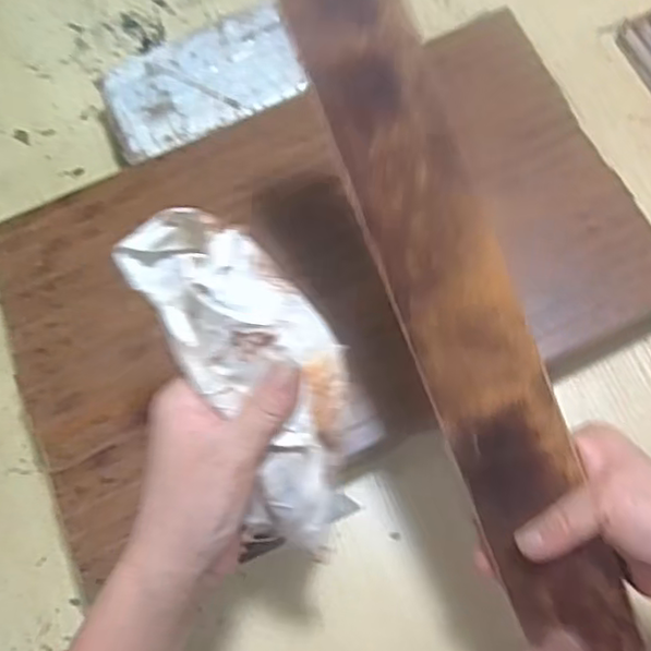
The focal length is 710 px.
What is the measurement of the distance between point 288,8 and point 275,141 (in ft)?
0.74

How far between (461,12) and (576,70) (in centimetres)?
12.4

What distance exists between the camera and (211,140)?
577 mm

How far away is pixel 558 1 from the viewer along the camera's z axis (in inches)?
26.53

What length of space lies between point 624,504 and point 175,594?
0.711 feet

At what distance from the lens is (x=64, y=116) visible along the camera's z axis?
66.5 centimetres

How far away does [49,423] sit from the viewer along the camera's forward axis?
507 mm

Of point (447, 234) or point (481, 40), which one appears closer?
point (447, 234)

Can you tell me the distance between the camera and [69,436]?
502 mm

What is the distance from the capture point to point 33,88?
2.228ft

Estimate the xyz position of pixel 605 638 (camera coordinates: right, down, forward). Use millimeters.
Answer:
(149, 166, 375)

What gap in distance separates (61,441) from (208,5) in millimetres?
448

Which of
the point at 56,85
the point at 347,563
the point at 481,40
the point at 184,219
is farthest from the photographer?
the point at 56,85

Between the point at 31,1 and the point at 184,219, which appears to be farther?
the point at 31,1

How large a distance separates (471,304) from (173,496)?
0.17 m

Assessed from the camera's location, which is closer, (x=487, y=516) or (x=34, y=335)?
(x=487, y=516)

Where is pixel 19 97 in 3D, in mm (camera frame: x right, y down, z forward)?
(-286, -213, 677)

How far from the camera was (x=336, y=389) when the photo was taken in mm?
394

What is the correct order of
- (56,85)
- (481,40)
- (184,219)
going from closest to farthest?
(184,219) → (481,40) → (56,85)

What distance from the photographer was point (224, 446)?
1.126 ft

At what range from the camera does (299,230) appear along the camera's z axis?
532 mm

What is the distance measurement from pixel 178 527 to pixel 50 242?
305 millimetres

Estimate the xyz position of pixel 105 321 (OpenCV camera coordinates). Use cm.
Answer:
(-16.2, -0.3, 53.2)
